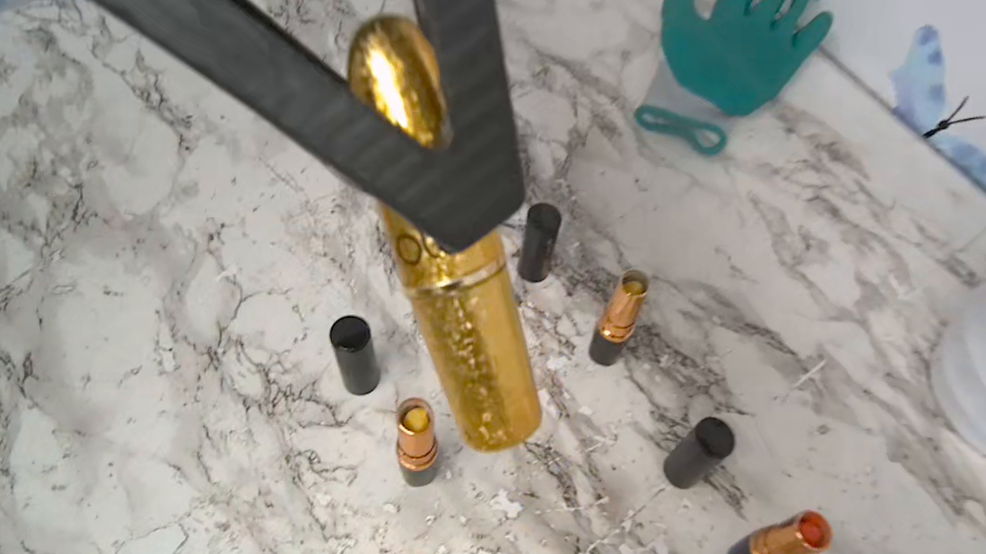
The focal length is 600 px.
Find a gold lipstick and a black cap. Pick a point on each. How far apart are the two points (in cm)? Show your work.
Gold lipstick: at (387, 39), depth ≈ 8.2 cm
Black cap: at (351, 334), depth ≈ 29.5 cm
Gap in the image plane ≈ 6.5 cm
Depth gap = 29.5 − 8.2 = 21.3 cm
Total distance = √(gap in the image plane² + depth gap²) = √(6.5² + 21.3²) = 22.3 cm
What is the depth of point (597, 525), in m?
0.31
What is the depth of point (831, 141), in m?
0.46
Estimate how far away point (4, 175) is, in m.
0.36
